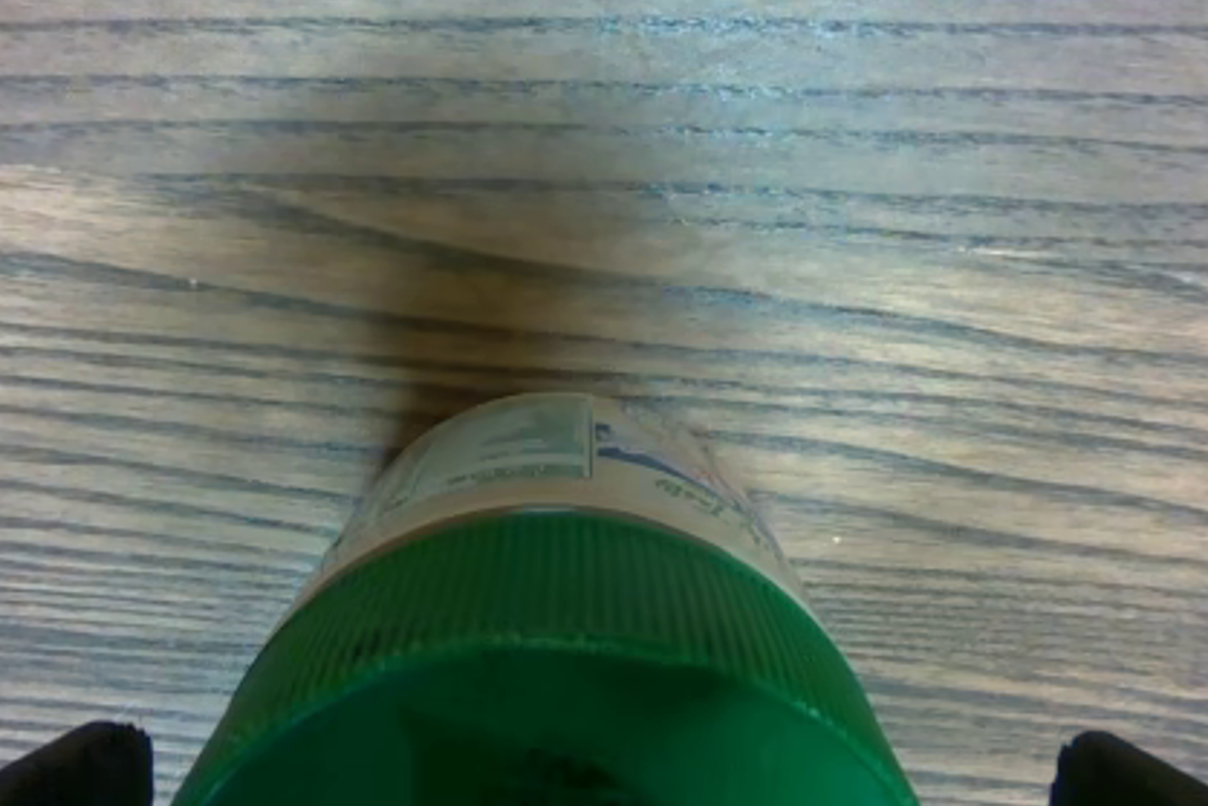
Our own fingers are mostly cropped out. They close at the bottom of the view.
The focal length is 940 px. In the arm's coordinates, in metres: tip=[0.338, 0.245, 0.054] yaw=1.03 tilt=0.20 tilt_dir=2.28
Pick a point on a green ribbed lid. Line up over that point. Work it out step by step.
Green ribbed lid: pixel (547, 758)
Spot straight below the gripper: (585, 561)
Gap right in the picture ≈ -0.005 m
Gap up in the picture ≈ 0.017 m (measured parallel to the ground, though from here the point appears below the landing spot)
Picture right, in the arm's axes = (cos(yaw), sin(yaw)) = (cos(1.03), sin(1.03)) = (0.515, 0.857)
Picture up, in the arm's axes = (-sin(yaw), cos(yaw)) = (-0.857, 0.515)
Move = gap right × picture right + gap up × picture up = -0.005 × (0.515, 0.857) + 0.017 × (-0.857, 0.515) = (-0.017, 0.004) m
New position = tip + move = (0.338, 0.245) + (-0.017, 0.004) = (0.321, 0.249) m
Length of the move = √((-0.017)² + 0.004²) = 0.017 m
Lined up to begin with (within 0.02 m)? 0.017 < 0.02, so yes
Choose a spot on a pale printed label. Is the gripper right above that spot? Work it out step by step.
Pale printed label: pixel (541, 452)
Spot straight below the gripper: (585, 561)
Gap right in the picture ≈ -0.006 m
Gap up in the picture ≈ 0.028 m
Picture right, in the arm's axes = (cos(yaw), sin(yaw)) = (cos(1.03), sin(1.03)) = (0.515, 0.857)
Picture up, in the arm's axes = (-sin(yaw), cos(yaw)) = (-0.857, 0.515)
Move = gap right × picture right + gap up × picture up = -0.006 × (0.515, 0.857) + 0.028 × (-0.857, 0.515) = (-0.027, 0.009) m
New position = tip + move = (0.338, 0.245) + (-0.027, 0.009) = (0.311, 0.254) m
Length of the move = √((-0.027)² + 0.009²) = 0.028 m
Lined up (within 0.02 m)? 0.028 ≥ 0.02, so no
